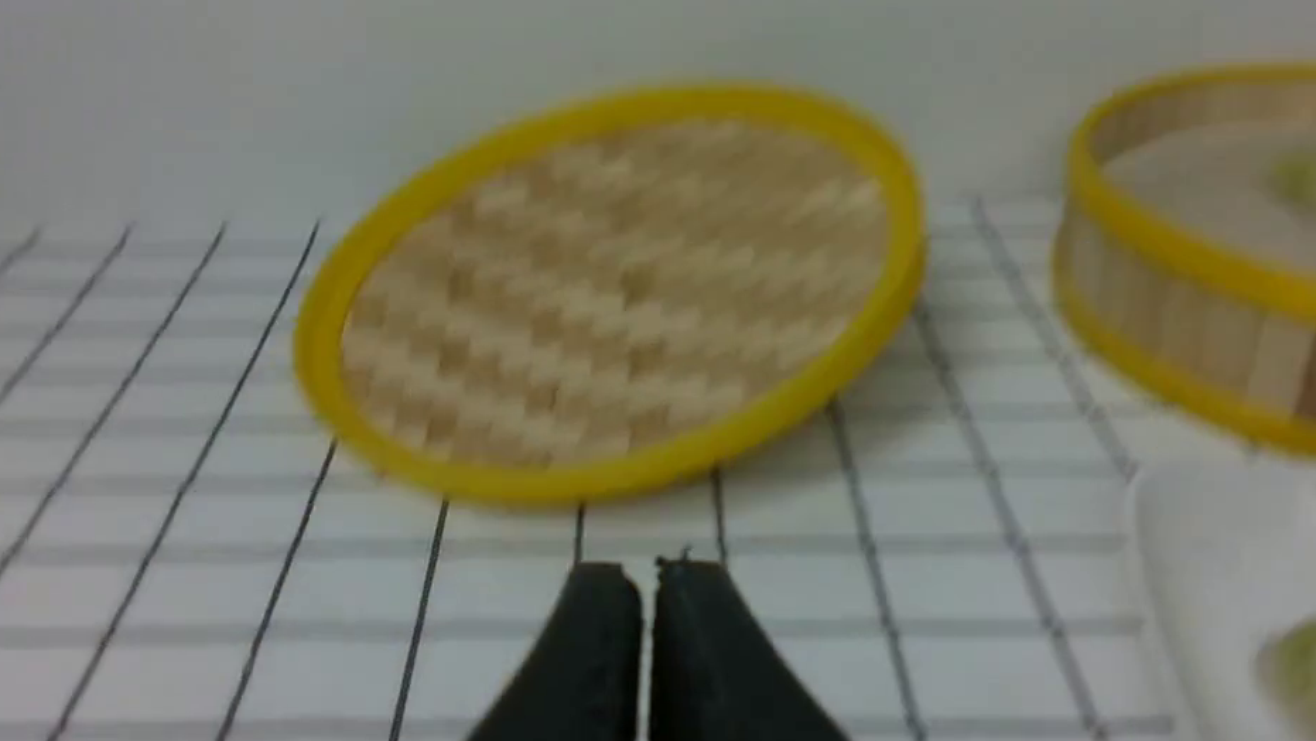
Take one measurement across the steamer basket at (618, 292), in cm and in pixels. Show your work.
Physical size ≈ 24.4 cm
Edges: (301, 381), (920, 215)
Size in pixels = √((920 - 301)² + (381 - 215)²) = 641 px
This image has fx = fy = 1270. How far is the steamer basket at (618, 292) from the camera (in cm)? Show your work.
Depth = focal length · physical size / size in pixels = 1270 · 24.4 / 641 = 48.3 cm
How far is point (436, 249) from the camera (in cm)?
57.4
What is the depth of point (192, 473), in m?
0.469
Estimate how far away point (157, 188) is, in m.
0.651
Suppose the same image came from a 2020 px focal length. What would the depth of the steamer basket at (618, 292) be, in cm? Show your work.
Depth = focal length · physical size / size in pixels = 2020 · 24.4 / 641 = 76.9 cm
